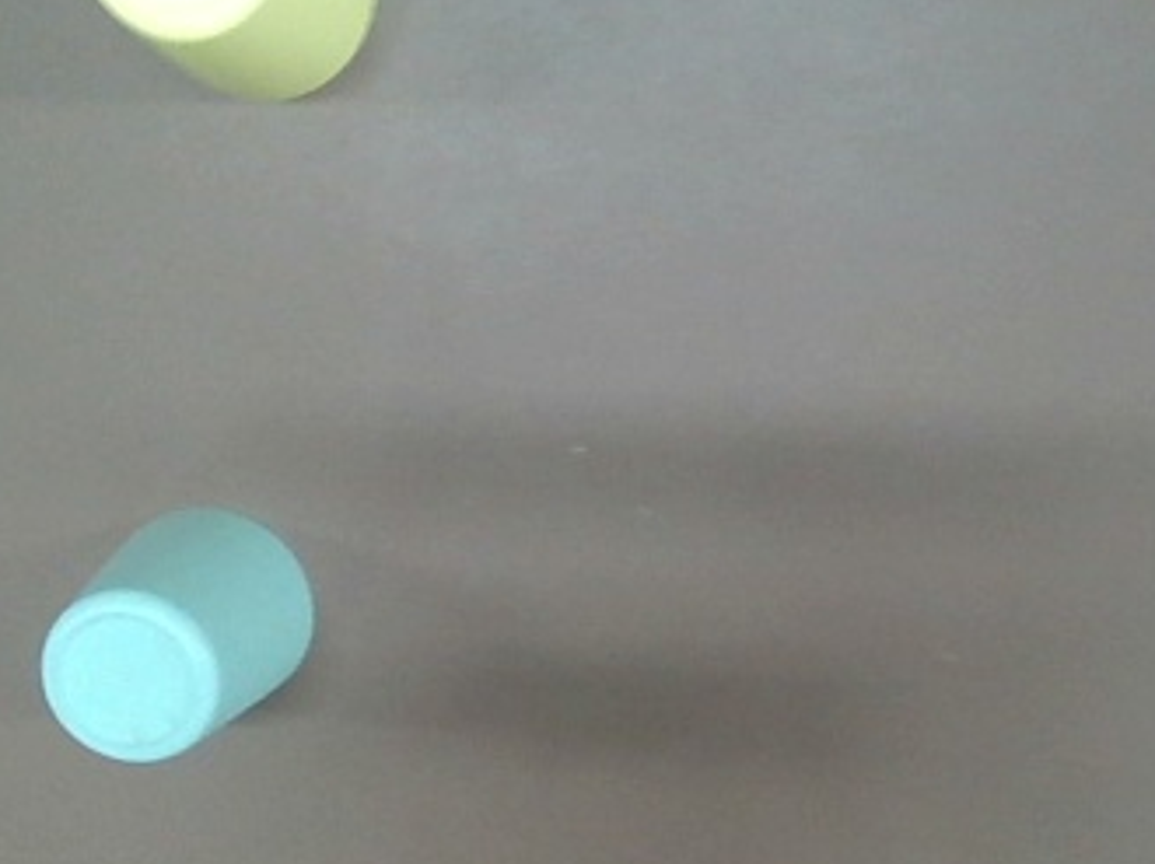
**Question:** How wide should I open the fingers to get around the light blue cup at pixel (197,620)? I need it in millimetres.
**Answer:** Looks like 64 millimetres.

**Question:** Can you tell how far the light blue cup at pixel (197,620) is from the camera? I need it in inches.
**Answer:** Maybe 16.5 inches.

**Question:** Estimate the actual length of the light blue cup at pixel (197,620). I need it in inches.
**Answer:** About 3.9 inches.

